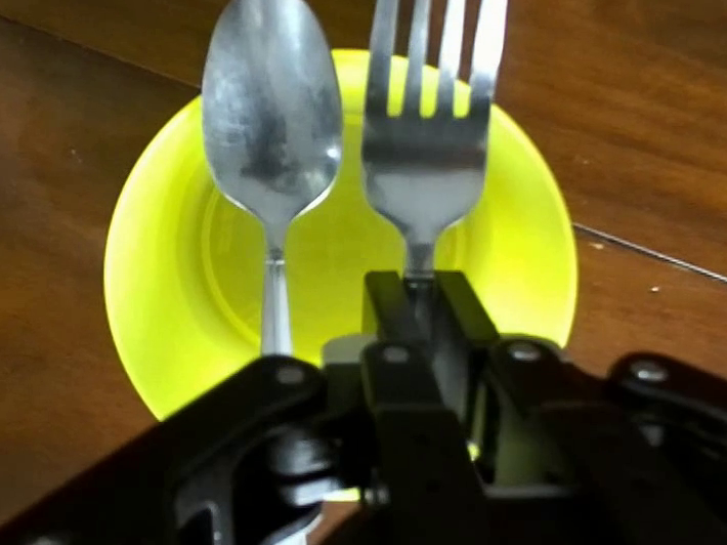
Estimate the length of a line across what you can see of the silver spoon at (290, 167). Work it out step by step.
Real size ≈ 3.0 cm
Edge pixels: (210, 171), (340, 166)
Size in pixels = √((340 − 210)² + (171 − 166)²) = 130 px
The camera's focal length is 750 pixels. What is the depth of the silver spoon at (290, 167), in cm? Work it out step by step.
Depth = focal length × real size / size in pixels = 750 × 3.0 / 130 = 17.3 cm
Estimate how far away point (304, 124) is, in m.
0.166
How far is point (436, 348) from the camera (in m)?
0.155
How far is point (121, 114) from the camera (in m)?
0.229
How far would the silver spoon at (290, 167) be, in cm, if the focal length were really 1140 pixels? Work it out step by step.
Depth = focal length × real size / size in pixels = 1140 × 3.0 / 130 = 26.3 cm
